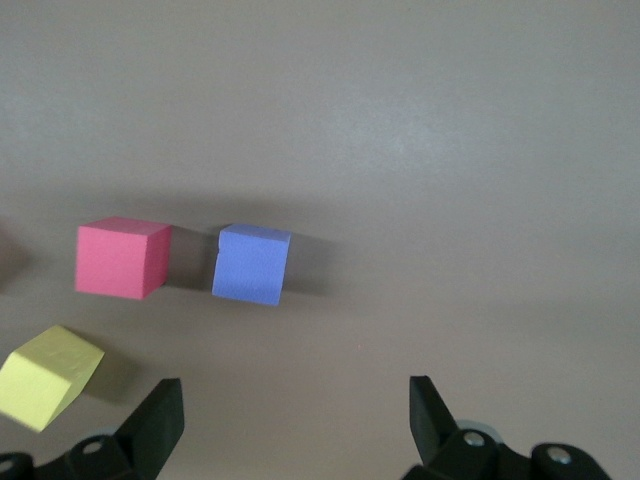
A person stands opposite the camera, facing it. Is 'reach left from the blue block at x=252, y=255' the right advice for getting the red block at x=123, y=252? -> no
Turned a quarter turn counterclockwise, would the red block at x=123, y=252 sit above the blue block at x=252, y=255 in the picture? -> no
If this photo were flipped upside down, would the yellow block at x=47, y=372 appear above the red block at x=123, y=252? -> yes
If this photo were flipped vertically, would the yellow block at x=47, y=372 appear on the right or left side of the gripper? -> left
